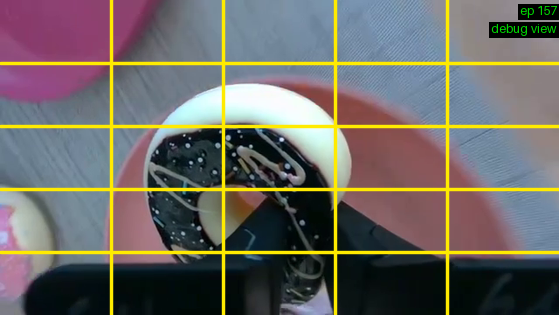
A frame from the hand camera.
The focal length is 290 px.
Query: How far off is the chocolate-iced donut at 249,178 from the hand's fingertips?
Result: about 1.4 inches
